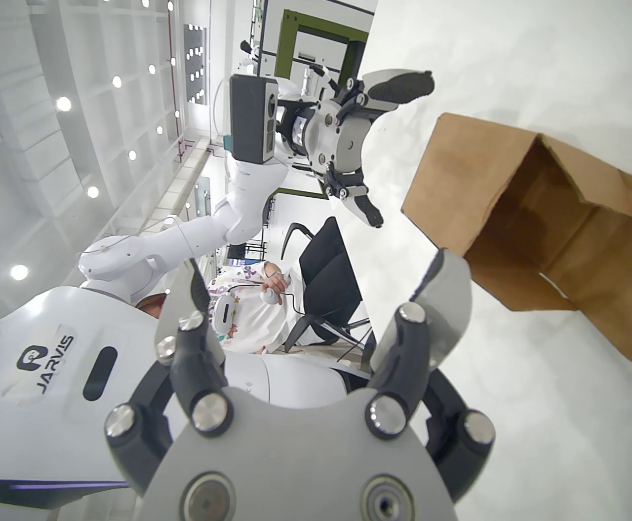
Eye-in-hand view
Seen from the camera, which is farther off, the point at (113,215) or the carton at (469,162)?
Answer:
The point at (113,215).
Estimate the true distance between the carton at (469,162) and the point at (399,241). A rough figure will do.
Answer:
About 8 inches.
How far off is the point at (113,215) from the point at (530,44)? A rough figure will do.
Answer:
About 246 inches.
Estimate the true distance between the point at (239,37) and the point at (518,343). A rough figure will do.
Answer:
About 284 inches.
please estimate depth for the point at (440,382)
A rough figure will do.
Answer:
About 3 inches.
